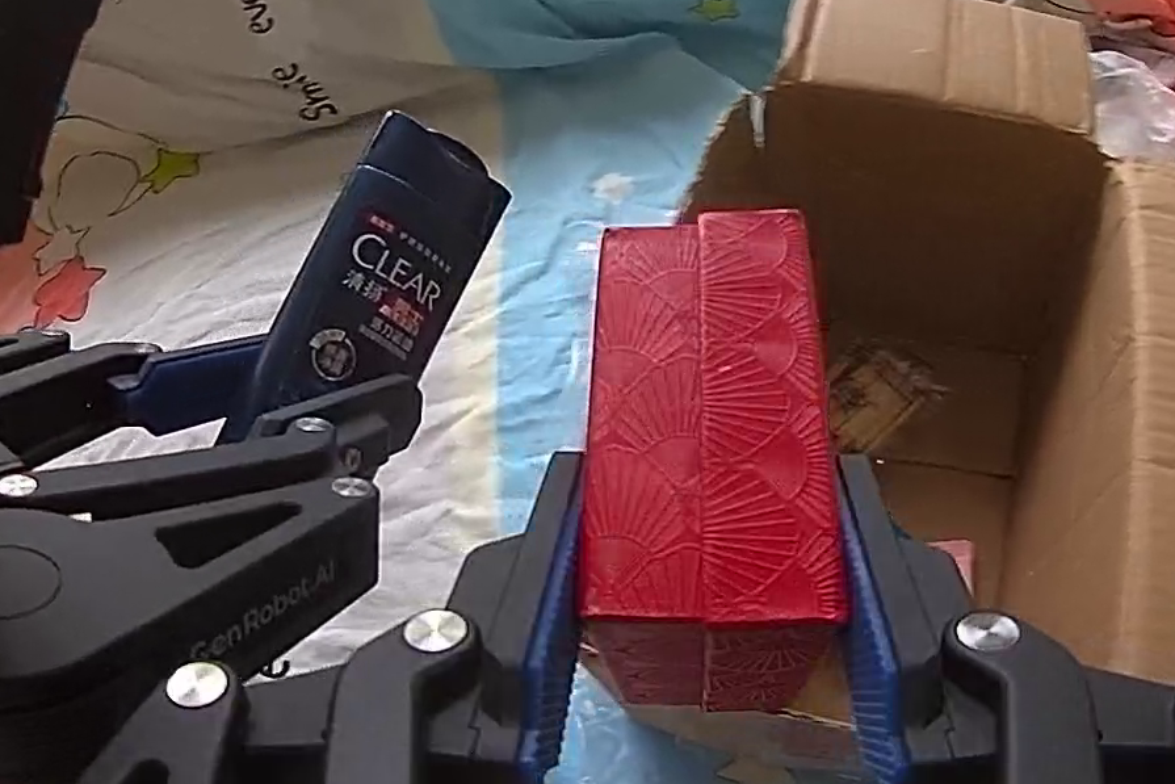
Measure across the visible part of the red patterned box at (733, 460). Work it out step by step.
Real span ~ 3.3 cm
Edge pixels: (587, 460), (833, 460)
Span in pixels = 833 - 587 = 246 px
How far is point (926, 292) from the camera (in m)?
0.41
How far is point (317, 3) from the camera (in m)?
0.53
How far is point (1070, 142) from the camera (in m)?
0.32
